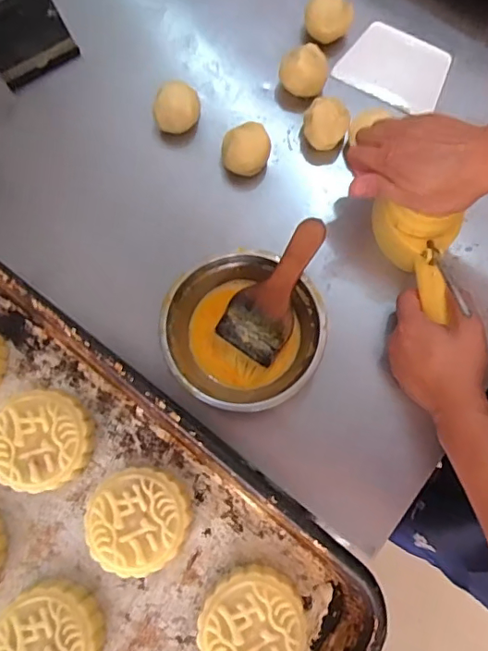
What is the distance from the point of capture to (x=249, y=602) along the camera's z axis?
31.7cm

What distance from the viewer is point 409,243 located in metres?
0.531

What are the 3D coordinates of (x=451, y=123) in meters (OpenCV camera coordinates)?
(0.196, -0.190, 0.484)

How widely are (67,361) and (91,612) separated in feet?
0.550

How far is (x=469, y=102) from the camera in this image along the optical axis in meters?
0.643

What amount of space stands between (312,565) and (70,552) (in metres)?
0.165

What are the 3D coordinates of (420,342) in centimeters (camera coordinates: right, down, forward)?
(16.6, 1.6, 48.5)

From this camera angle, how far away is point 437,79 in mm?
623

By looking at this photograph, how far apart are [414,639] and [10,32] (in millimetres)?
1453

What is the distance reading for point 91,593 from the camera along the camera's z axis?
0.347 meters

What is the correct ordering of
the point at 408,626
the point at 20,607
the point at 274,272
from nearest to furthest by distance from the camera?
the point at 20,607 → the point at 274,272 → the point at 408,626

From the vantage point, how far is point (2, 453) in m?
0.338

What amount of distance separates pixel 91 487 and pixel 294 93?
1.620 feet

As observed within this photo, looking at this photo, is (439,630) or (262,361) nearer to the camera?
(262,361)

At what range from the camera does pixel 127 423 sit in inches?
14.40

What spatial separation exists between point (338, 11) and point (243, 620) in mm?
627

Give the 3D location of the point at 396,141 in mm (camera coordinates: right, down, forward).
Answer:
(145, -176, 490)

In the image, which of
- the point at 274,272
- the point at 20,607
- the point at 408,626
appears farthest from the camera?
the point at 408,626

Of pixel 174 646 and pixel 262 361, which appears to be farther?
pixel 262 361

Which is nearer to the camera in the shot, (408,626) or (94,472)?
(94,472)

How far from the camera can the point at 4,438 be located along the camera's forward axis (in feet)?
1.117

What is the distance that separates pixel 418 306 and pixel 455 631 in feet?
3.831

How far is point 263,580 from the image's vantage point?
12.77 inches
